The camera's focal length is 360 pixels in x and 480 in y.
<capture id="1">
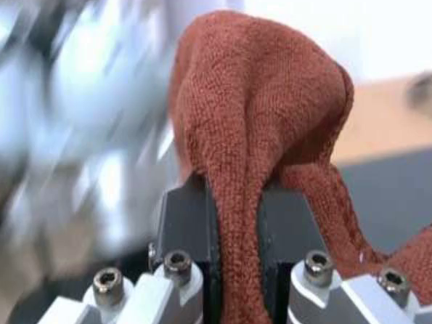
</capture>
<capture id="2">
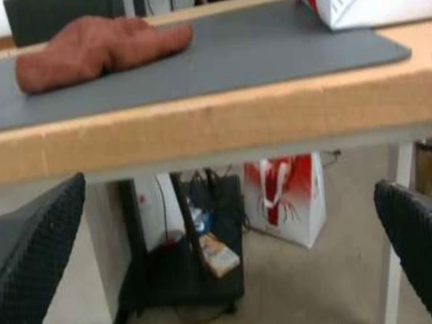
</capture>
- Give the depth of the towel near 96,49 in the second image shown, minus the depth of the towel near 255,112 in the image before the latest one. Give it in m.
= 0.16
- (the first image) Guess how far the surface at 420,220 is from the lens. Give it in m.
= 0.36
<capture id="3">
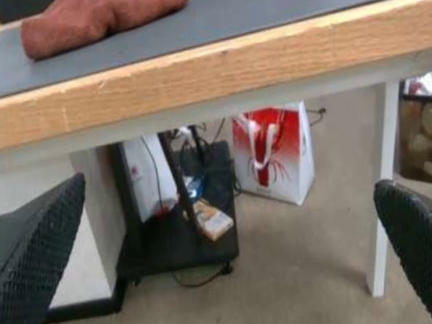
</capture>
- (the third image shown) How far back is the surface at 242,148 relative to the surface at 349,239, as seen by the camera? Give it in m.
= 0.22
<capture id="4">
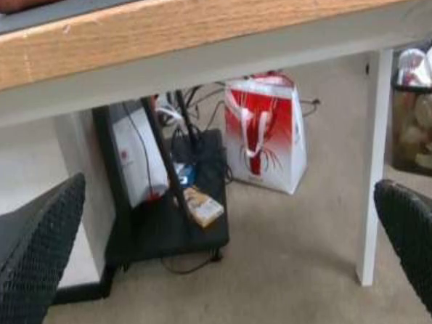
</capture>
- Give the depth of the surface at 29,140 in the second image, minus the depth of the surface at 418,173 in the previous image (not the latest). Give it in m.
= -1.15
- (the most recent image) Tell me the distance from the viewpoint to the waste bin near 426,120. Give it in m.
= 1.27
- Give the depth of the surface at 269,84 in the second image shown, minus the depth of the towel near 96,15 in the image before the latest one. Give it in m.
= -0.09
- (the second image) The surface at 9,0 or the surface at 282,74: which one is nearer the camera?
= surface at 282,74
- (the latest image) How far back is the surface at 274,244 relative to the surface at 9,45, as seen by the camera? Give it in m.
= 0.97
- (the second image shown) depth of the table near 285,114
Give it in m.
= 0.19
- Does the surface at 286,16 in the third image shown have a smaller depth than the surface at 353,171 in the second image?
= Yes
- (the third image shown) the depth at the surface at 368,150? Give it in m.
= 1.48
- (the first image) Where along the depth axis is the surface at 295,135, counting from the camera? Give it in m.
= 0.14
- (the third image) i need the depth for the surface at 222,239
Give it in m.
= 1.15
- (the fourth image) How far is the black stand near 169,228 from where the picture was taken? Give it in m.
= 1.18
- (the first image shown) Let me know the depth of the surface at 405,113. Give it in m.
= 0.58
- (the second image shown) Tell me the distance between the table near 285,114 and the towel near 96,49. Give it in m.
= 0.18
